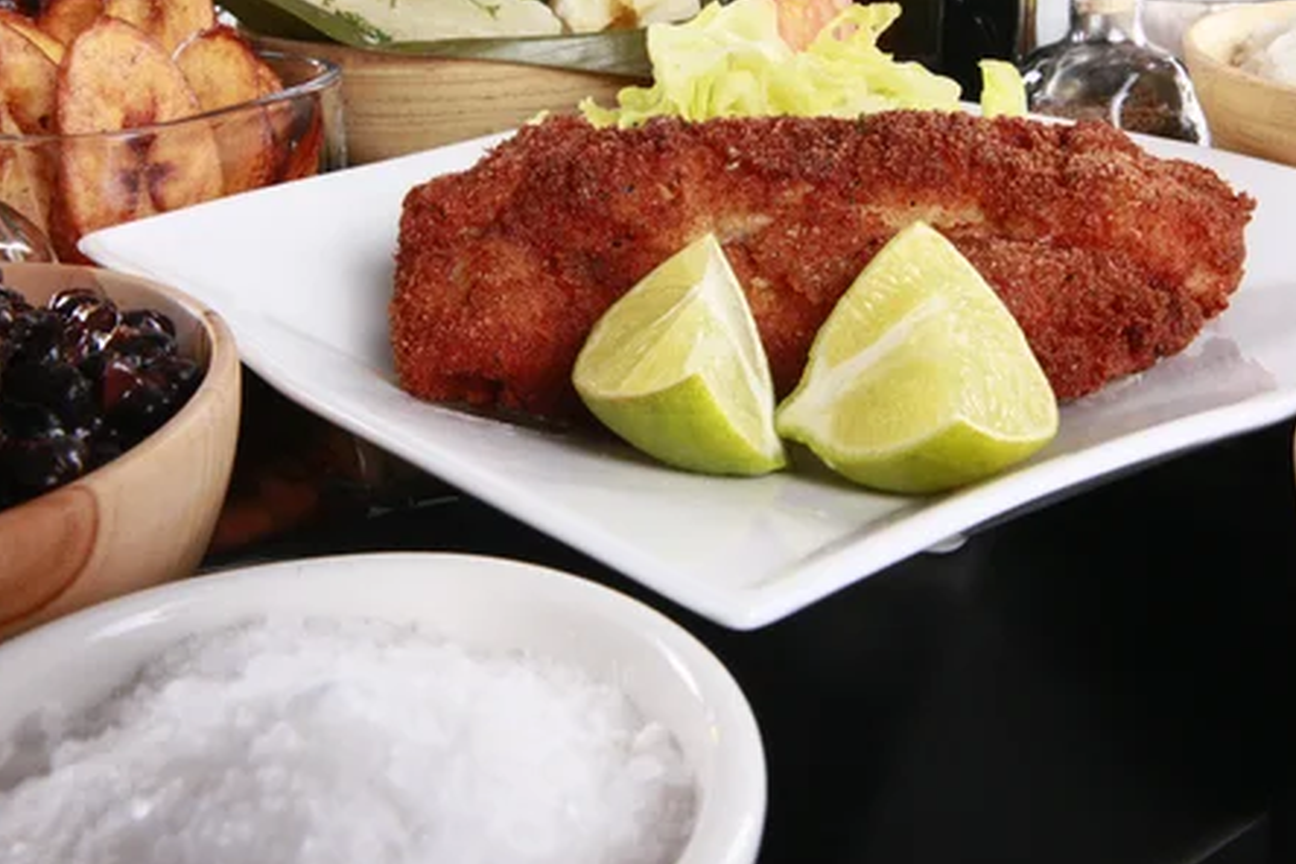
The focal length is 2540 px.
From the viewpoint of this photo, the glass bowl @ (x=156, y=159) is 63.6 centimetres away.
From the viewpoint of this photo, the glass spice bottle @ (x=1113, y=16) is 76.3 centimetres away.
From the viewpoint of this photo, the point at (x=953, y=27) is 82.4 centimetres away.
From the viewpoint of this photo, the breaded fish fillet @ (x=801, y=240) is 58.1 centimetres away.
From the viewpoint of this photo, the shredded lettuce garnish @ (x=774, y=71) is 71.2 centimetres away.
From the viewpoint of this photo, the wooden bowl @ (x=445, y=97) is 74.1 centimetres away.
